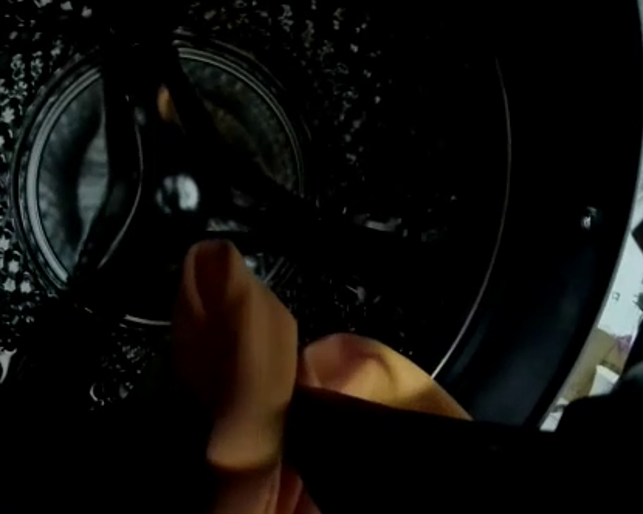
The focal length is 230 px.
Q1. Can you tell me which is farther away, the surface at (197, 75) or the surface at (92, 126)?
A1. the surface at (197, 75)

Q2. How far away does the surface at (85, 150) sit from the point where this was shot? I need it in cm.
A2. 21.2 cm

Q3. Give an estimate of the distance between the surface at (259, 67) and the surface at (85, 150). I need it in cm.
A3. 31.6 cm

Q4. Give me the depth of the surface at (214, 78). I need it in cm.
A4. 32.0 cm

